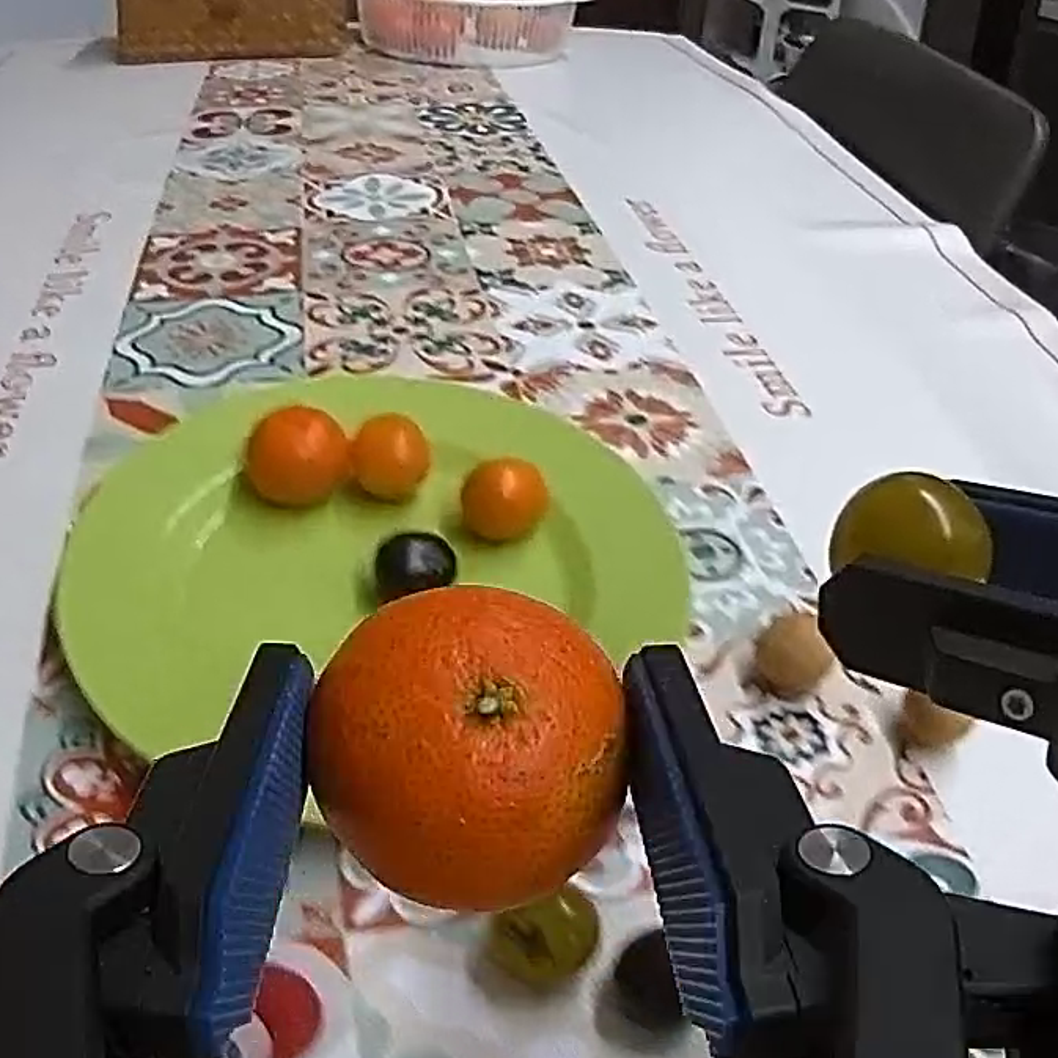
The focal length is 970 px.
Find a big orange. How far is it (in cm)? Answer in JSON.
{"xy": [472, 745], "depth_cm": 10.2}
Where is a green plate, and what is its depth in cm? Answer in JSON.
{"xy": [167, 599], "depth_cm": 32.1}
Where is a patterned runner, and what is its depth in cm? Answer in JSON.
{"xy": [384, 236], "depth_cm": 59.9}
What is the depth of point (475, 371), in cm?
47.1
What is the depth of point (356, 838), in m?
0.107
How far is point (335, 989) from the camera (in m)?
0.221
